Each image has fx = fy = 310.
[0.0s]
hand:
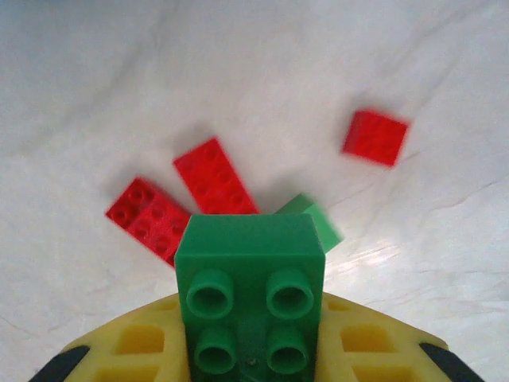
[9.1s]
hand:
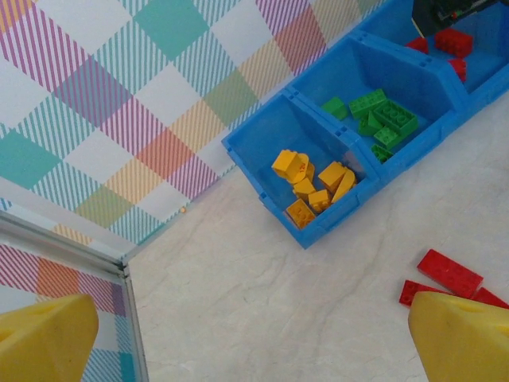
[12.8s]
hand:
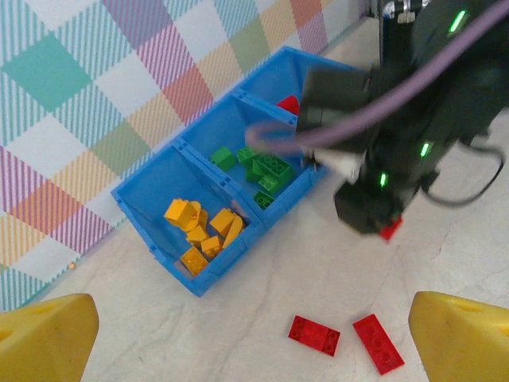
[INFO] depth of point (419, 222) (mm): 469
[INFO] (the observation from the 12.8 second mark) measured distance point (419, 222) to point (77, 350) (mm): 491
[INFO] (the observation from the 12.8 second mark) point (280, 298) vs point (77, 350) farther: point (280, 298)
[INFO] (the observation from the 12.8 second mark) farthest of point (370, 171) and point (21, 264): point (21, 264)
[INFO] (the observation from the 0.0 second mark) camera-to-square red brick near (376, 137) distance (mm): 198
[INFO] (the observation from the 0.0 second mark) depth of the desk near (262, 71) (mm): 201
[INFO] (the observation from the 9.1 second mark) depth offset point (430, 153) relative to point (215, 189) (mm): -206
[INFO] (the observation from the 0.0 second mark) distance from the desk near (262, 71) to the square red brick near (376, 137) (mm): 84
